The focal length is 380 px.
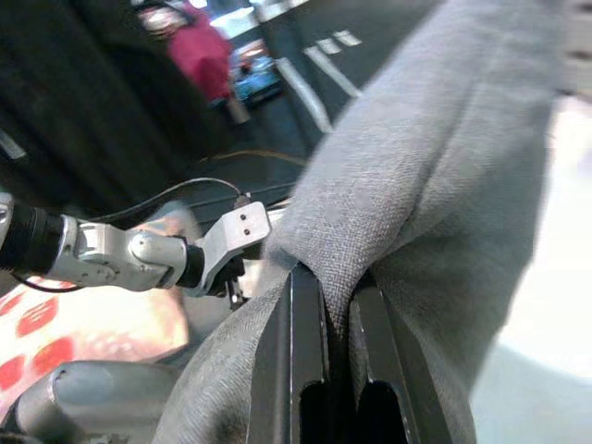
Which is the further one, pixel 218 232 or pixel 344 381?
pixel 218 232

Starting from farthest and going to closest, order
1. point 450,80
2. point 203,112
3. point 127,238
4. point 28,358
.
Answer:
point 203,112, point 28,358, point 127,238, point 450,80

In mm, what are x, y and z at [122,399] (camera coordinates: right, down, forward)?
(-185, 192, 395)

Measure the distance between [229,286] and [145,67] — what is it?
0.70 meters

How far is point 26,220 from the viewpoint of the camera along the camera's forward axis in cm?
30.6

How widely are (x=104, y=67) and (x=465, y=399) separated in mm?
967

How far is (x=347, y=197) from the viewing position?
9.8 centimetres

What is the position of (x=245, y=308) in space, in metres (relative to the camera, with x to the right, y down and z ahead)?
(-0.015, 0.027, 0.112)

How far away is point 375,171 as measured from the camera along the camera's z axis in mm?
102

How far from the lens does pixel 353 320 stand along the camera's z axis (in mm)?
79

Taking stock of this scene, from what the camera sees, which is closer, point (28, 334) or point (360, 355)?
point (360, 355)

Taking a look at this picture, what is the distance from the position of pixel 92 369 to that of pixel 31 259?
5.85 inches

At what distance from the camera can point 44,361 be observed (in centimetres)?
65.4

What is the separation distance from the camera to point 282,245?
0.331ft

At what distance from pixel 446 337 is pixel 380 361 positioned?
5.7 cm

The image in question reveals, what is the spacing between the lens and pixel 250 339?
0.312 ft

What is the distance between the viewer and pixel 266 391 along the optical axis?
0.06m

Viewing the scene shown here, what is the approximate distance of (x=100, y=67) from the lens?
2.748ft

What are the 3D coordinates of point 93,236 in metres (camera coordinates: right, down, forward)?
(-0.185, 0.016, 0.339)

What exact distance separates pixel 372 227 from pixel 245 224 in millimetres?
277

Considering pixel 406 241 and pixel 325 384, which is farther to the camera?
pixel 406 241

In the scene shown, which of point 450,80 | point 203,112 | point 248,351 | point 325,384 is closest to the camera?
point 325,384

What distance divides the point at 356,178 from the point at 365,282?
0.03 meters
